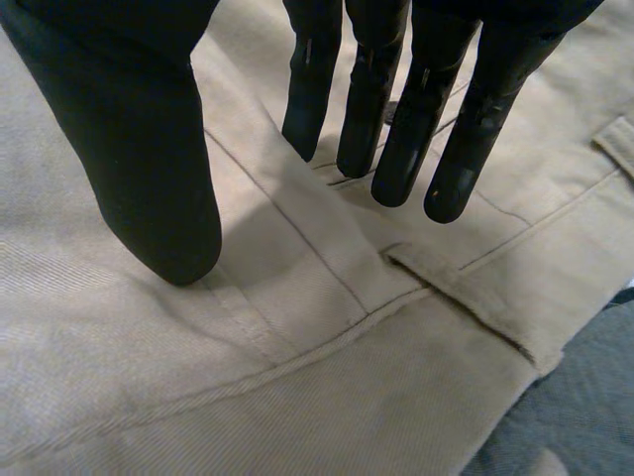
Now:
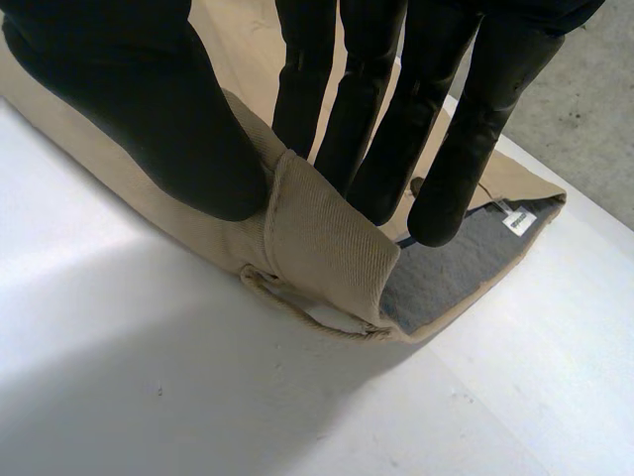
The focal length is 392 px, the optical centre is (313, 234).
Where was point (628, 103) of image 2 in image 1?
out of view
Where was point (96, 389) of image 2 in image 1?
out of view
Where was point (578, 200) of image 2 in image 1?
out of view
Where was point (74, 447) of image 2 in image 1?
out of view
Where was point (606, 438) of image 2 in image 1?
out of view
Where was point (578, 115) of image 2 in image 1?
out of view
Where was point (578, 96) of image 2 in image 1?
out of view
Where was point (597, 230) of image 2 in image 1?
out of view
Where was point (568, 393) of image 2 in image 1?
out of view
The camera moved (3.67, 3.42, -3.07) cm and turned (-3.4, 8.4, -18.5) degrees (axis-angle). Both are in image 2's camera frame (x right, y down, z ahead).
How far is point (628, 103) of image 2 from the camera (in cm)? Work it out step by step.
In image 1: out of view, so can't triangulate
Depth: about 52.0 cm
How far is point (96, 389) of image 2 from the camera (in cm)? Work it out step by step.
In image 1: out of view, so can't triangulate
Depth: about 10.5 cm
